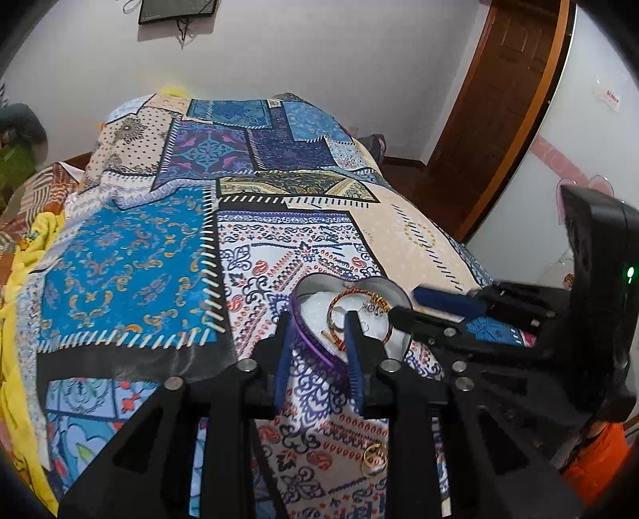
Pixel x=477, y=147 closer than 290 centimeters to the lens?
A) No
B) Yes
B
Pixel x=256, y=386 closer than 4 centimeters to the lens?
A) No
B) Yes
A
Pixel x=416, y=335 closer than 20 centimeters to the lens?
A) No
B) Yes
B
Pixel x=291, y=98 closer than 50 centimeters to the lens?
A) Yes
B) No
B
